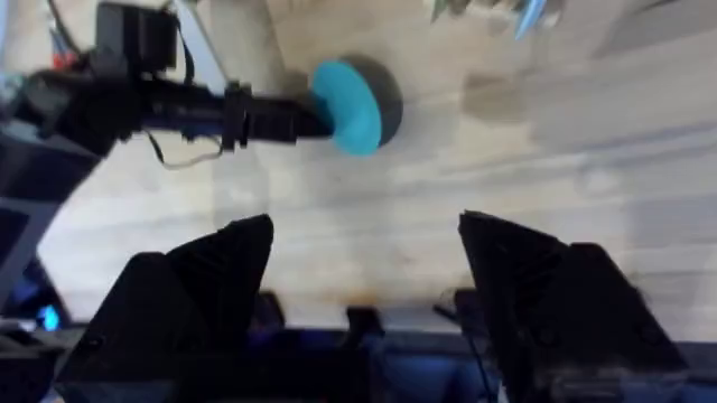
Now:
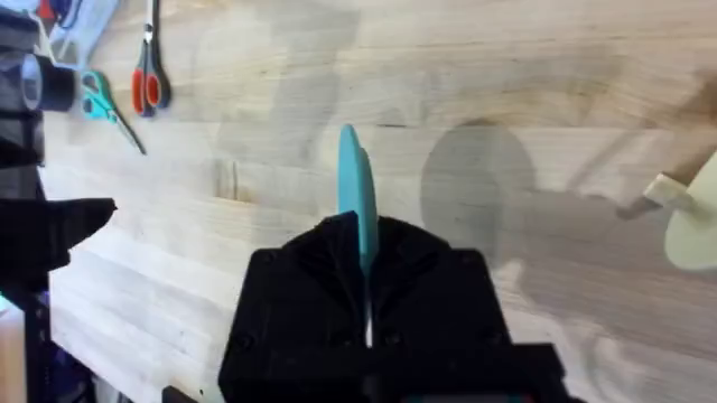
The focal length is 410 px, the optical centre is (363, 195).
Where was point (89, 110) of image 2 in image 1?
hidden
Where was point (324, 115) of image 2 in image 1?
[223, 29]
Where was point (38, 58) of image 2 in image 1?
out of view
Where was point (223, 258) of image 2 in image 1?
[191, 174]
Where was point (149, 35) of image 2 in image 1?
[51, 18]
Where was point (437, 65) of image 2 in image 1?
out of view
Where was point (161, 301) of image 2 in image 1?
[156, 235]
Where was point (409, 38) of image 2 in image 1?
out of view
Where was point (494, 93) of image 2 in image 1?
out of view
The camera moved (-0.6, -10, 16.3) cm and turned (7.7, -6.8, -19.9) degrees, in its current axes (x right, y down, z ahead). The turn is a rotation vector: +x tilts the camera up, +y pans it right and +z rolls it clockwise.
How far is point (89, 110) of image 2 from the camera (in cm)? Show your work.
Match in image 1: hidden, so can't triangulate
Depth by eye: about 68.1 cm
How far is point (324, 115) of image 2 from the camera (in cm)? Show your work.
Match in image 1: (223, 29)
Lens distortion: small
With the camera's turn undone = (223, 29) rotated by (-7.7, 6.8, 19.9) degrees = (330, 66)
Shift in y = 66 - 115 = -49 px
Pixels from centre = 66 - 195 = -129 px
Depth = (focal length * move down - pixels from centre * move ahead) / shift = (410 * (-10) - (-129) * 16.3) / (-49) = (-4100 - (-2102.7)) / (-49) = -1997.3 / (-49) = 40.8 cm
